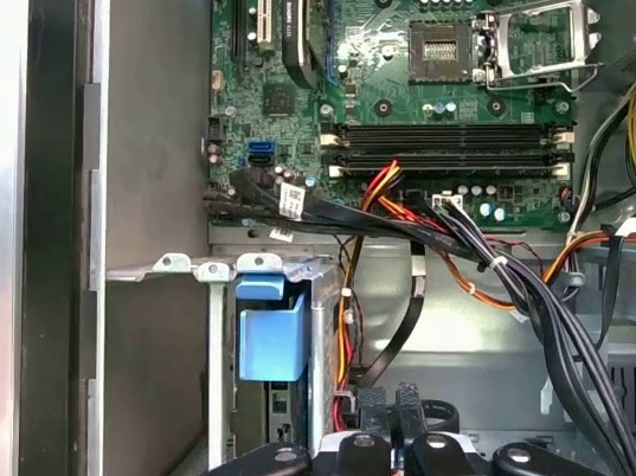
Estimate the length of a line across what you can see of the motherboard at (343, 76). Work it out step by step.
Real size ≈ 23.3 cm
Opposite edges: (211, 75), (564, 78)
Size in pixels = √((564 − 211)² + (78 − 75)²) = 353 px
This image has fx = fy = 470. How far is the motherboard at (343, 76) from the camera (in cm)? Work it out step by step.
Distance from the camera = focal length × real size / size in pixels = 470 × 23.3 / 353 = 31.0 cm
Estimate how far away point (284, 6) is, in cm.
25.3
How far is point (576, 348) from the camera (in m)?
0.224
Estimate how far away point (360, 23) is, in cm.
31.9
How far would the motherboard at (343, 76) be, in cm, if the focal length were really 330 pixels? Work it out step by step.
Distance from the camera = focal length × real size / size in pixels = 330 × 23.3 / 353 = 21.8 cm
